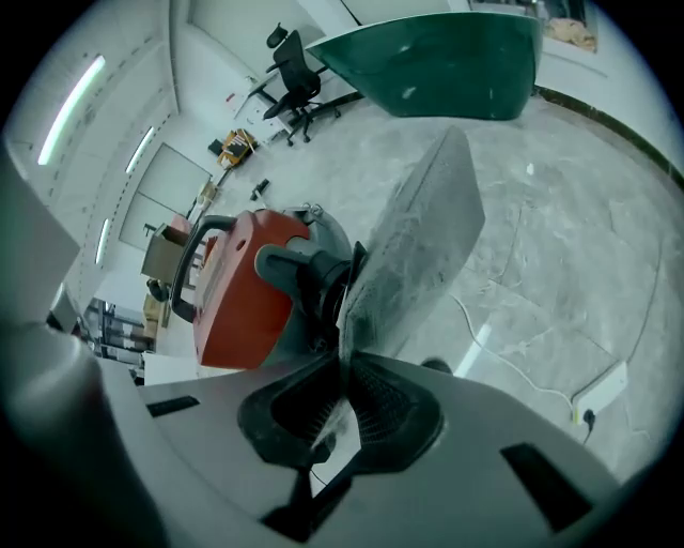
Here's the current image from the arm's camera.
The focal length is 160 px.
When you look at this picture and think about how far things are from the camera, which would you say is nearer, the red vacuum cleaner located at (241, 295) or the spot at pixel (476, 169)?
red vacuum cleaner located at (241, 295)
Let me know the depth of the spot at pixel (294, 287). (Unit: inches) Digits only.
5
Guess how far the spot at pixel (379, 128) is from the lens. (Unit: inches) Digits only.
31
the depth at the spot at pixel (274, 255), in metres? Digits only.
0.12
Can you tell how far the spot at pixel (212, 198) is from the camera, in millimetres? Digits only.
3660
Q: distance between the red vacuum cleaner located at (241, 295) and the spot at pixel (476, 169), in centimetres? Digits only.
77
